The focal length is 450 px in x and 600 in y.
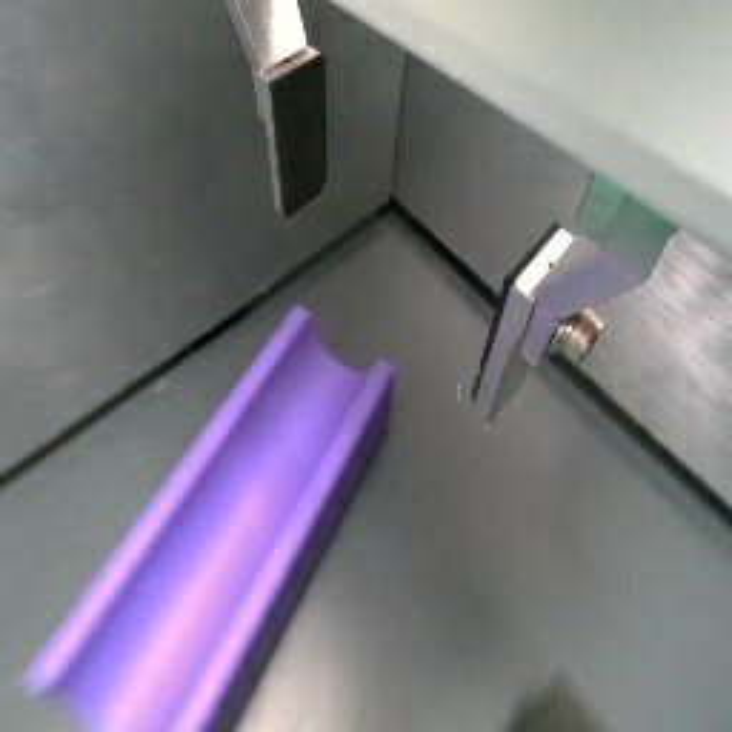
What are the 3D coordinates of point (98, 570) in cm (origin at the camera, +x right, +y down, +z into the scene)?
(-11.4, 6.7, 19.6)

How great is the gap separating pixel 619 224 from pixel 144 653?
0.595ft

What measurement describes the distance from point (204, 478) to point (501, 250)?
193mm

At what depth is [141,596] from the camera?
6.63 inches

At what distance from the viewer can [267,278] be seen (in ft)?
0.877

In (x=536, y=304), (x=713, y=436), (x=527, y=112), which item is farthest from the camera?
(x=713, y=436)

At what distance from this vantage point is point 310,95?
15.4 centimetres

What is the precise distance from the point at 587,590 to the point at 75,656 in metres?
0.204

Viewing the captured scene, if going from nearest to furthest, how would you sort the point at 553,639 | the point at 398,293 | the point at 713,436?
1. the point at 553,639
2. the point at 713,436
3. the point at 398,293

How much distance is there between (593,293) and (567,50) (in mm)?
49

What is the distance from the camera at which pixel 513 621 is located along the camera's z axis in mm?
192

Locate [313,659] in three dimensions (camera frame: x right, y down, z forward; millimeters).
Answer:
(-18, 89, 183)

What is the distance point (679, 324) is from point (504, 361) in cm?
15.5

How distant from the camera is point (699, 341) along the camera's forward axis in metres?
0.218

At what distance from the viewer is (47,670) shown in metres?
0.146

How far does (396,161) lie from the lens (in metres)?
0.311

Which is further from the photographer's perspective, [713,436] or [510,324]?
[713,436]

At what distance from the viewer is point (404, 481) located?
22.1 centimetres

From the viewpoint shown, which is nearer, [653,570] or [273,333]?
[653,570]

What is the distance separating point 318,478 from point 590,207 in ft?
0.409

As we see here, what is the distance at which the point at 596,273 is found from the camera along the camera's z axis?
0.096 m

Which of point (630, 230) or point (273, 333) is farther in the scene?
point (273, 333)

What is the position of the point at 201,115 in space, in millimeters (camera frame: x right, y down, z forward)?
(-85, -104, 243)
